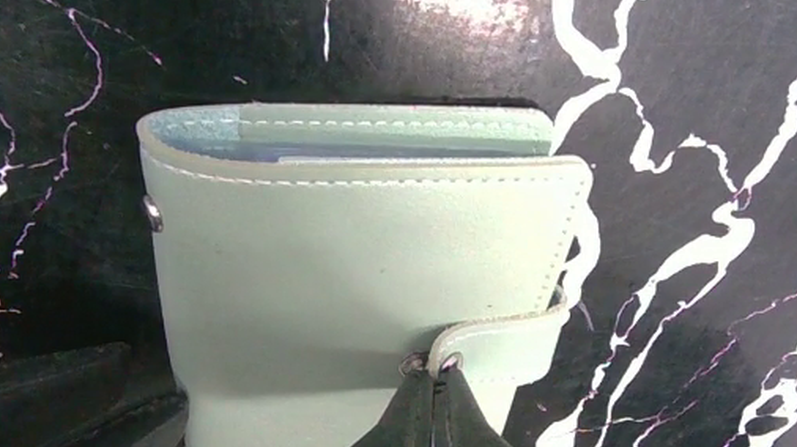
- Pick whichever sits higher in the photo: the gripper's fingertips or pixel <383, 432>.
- the gripper's fingertips
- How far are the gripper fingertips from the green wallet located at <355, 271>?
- 1.3 in
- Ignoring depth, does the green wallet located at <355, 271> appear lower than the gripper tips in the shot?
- no
